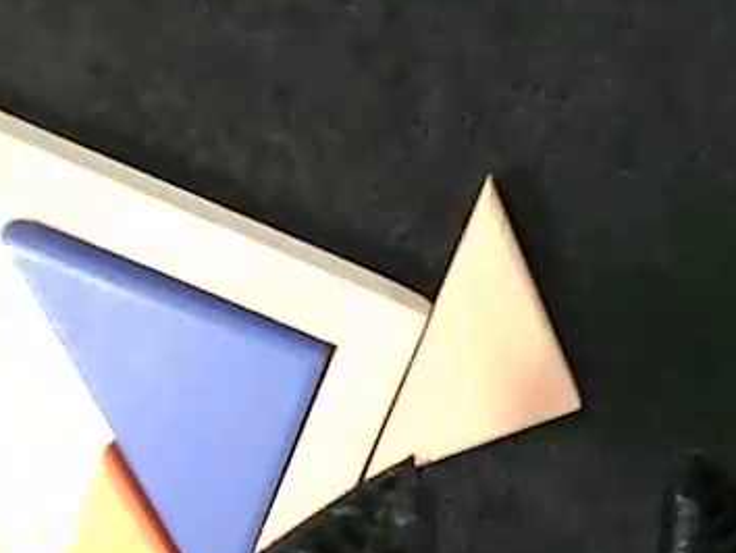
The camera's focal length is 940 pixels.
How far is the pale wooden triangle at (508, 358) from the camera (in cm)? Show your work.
True size ≈ 2.3 cm
Endpoints: (426, 325), (577, 386)
Apparent size = sqrt((577 - 426)^2 + (386 - 325)^2) = 163 px
Distance = focal length * true size / apparent size = 940 * 2.3 / 163 = 13.3 cm
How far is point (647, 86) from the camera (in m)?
0.13
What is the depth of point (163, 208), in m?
0.13
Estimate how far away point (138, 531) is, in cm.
14.2
